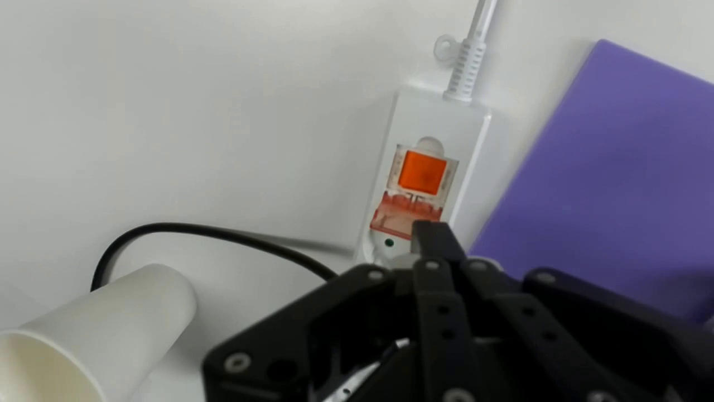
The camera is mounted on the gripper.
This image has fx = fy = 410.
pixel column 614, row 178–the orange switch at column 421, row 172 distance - 11 cm
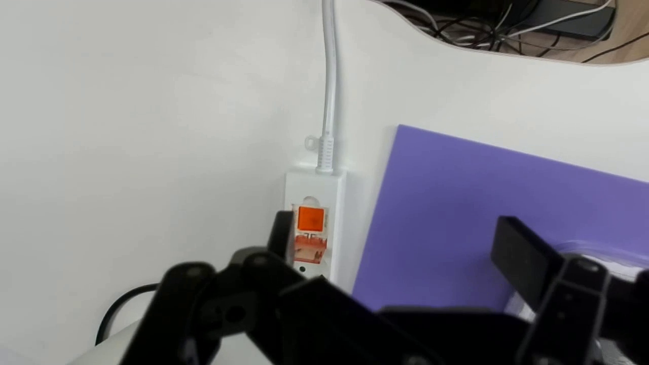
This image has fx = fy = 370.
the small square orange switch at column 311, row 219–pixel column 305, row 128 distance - 8 cm
